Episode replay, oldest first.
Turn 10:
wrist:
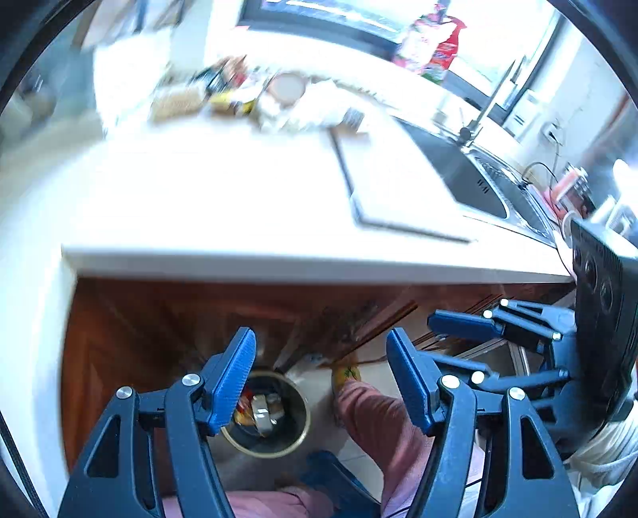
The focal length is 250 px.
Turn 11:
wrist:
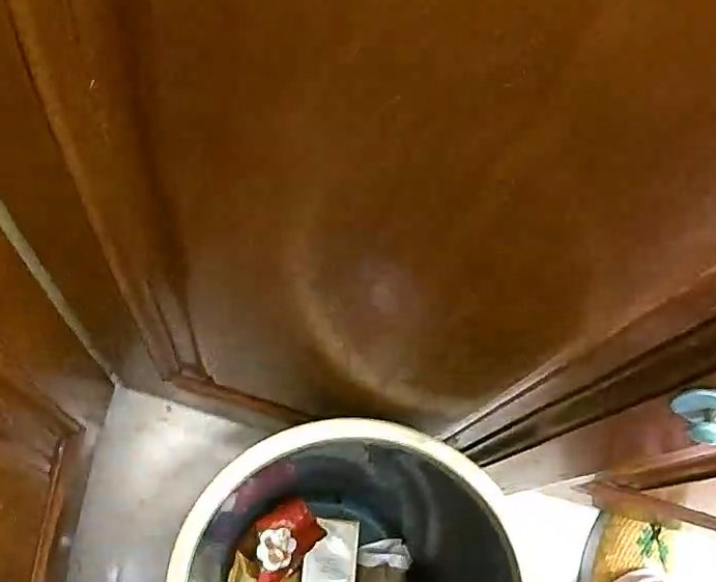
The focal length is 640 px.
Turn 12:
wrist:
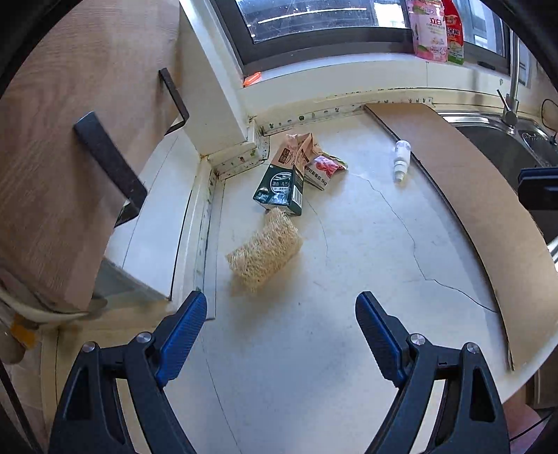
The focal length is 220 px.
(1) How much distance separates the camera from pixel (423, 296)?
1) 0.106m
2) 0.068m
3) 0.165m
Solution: 3
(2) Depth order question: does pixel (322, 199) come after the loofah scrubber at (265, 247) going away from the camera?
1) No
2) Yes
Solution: 2
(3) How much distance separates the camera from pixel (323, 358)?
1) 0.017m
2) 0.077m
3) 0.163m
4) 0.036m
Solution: 3
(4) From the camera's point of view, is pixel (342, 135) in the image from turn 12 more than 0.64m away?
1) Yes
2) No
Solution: 2
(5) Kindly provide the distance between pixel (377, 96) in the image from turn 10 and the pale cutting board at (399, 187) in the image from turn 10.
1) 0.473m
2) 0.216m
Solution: 1
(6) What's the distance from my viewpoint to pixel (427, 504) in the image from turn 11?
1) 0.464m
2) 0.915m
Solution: 1
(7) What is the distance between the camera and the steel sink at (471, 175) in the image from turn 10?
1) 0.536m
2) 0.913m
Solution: 1
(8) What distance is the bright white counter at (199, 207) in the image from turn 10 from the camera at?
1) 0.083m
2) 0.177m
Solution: 2
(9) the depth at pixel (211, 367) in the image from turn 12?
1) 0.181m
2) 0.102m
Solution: 1
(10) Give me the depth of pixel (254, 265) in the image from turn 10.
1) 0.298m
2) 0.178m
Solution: 2
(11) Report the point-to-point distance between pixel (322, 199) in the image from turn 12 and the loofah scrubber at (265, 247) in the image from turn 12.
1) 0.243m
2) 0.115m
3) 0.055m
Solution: 2
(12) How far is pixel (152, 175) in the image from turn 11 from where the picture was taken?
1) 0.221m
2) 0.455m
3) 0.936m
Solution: 1
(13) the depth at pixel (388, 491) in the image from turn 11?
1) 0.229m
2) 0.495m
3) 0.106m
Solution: 2
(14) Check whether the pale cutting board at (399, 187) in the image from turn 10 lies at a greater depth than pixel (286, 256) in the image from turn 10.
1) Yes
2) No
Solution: 1
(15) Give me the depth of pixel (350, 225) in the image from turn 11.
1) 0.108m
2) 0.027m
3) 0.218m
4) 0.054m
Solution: 3
